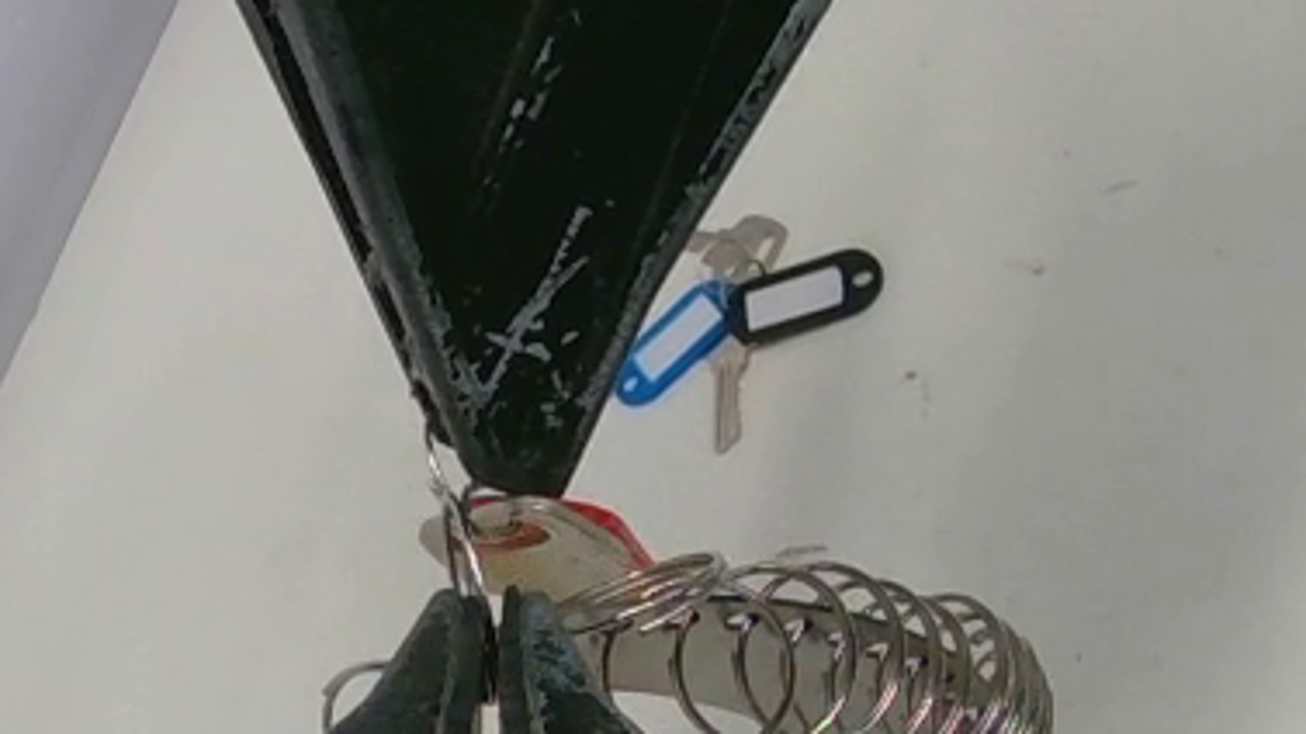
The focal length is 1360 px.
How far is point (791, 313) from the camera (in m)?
0.400
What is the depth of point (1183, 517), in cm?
31.2
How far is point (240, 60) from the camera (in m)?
0.675
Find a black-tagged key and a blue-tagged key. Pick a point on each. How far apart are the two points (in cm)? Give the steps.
Black-tagged key: pixel (826, 289), depth ≈ 39.7 cm
Blue-tagged key: pixel (673, 347), depth ≈ 42.5 cm
Gap in the image plane ≈ 4.4 cm
Depth gap = 42.5 − 39.7 = 2.8 cm
Distance = √(gap in the image plane² + depth gap²) = √(4.4² + 2.8²) = 5.2 cm
